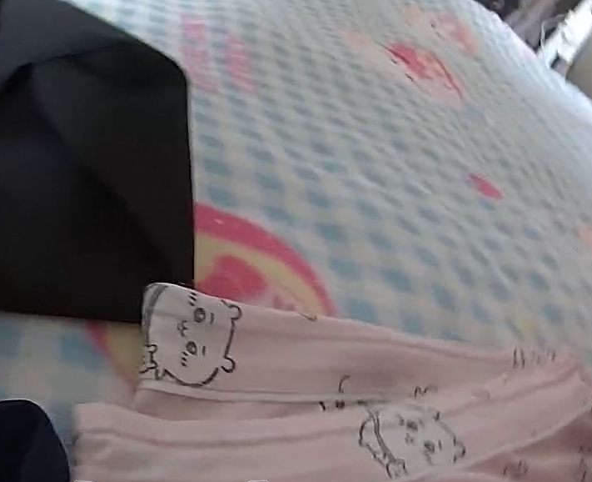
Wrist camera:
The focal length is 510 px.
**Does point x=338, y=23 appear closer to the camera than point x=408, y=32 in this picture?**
yes

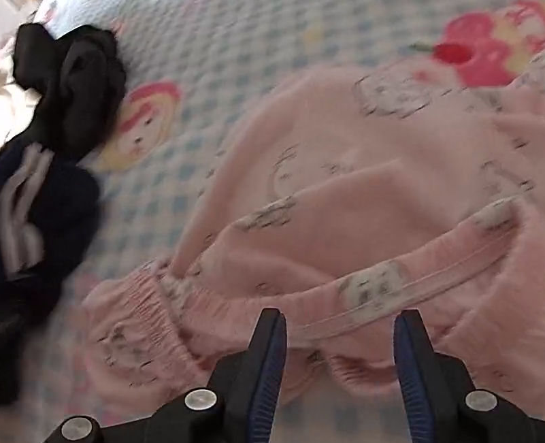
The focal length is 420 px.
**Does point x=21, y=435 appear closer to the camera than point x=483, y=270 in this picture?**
no

